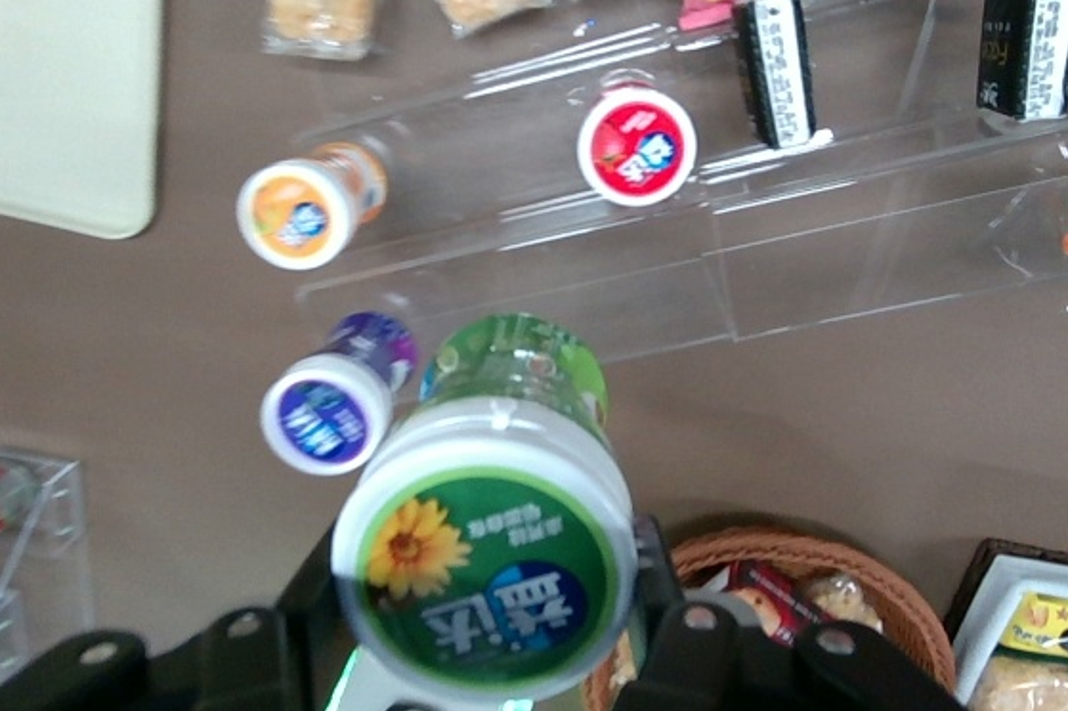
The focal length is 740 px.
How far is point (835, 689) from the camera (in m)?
0.092
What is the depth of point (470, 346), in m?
0.188
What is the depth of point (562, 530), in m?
0.126
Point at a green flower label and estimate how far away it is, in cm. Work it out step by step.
Pixel: (490, 576)
Edges: (362, 548), (612, 611)
Span in the image = sqrt((612 - 362)**2 + (611 - 548)**2) = 258 px
Real span ~ 4.5 cm
Depth = focal length * real span / span in the image = 740 * 4.5 / 258 = 12.9 cm
